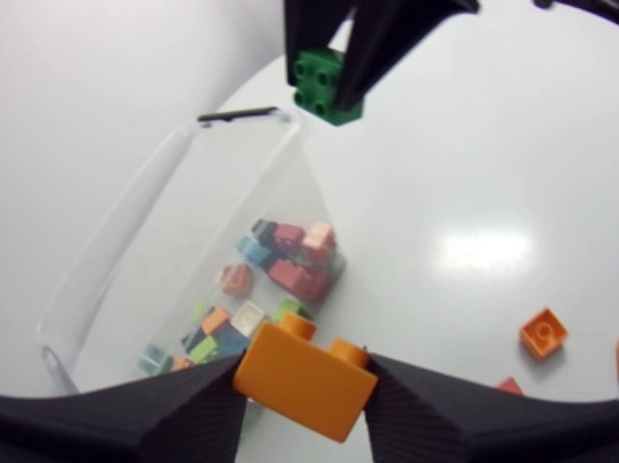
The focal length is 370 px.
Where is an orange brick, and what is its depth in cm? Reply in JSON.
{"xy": [309, 382], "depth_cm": 8.4}
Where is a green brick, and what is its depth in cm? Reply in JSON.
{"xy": [315, 65], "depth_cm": 15.5}
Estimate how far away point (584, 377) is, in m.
0.226
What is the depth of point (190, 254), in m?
0.411
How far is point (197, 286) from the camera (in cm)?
22.1
